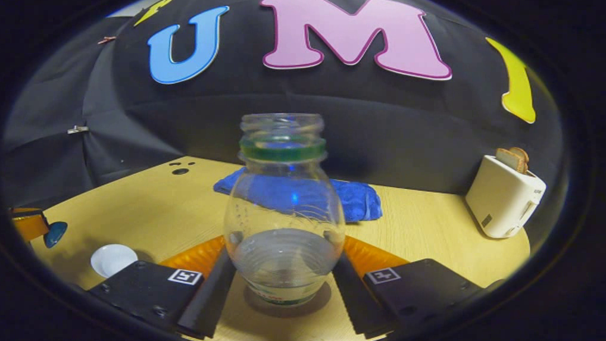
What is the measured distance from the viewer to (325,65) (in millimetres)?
321

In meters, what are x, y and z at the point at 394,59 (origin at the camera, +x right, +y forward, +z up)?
(0.177, 0.278, 0.231)

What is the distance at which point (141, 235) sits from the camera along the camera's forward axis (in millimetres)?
203

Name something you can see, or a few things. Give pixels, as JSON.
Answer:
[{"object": "teal lid", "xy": [55, 233]}]

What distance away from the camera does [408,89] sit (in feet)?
1.011

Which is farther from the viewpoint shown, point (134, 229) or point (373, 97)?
point (373, 97)

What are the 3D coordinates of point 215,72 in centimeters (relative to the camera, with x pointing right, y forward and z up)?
(-19.2, 36.9, 26.2)

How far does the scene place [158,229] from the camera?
22.6cm

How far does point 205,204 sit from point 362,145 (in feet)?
1.107

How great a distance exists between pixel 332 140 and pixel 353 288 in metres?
0.363

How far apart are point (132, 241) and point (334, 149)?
43.1 cm

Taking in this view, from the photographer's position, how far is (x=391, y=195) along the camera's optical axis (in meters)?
0.390

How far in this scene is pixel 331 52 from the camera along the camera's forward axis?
0.304 m

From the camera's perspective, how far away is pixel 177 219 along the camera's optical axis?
25.9 cm

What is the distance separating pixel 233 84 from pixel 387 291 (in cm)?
46.4

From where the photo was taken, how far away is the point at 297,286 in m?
0.090

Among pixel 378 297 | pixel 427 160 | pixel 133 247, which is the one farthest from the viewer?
pixel 427 160

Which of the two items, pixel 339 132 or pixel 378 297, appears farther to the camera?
pixel 339 132
